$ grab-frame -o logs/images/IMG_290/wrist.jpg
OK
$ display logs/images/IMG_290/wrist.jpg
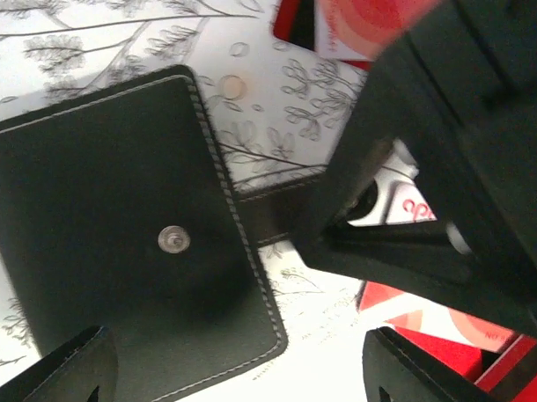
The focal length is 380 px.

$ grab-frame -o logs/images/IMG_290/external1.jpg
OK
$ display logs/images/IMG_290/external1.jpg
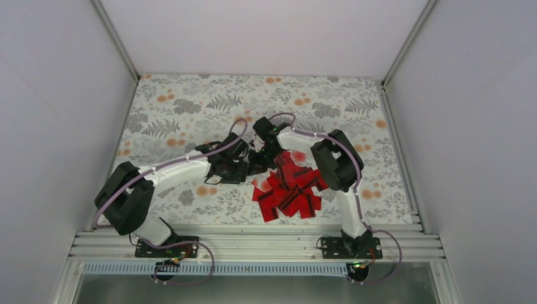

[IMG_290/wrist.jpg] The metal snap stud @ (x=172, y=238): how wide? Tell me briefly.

Maybe 11 millimetres.

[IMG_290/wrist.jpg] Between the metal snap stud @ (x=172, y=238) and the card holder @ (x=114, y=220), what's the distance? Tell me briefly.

I'd say 19 millimetres.

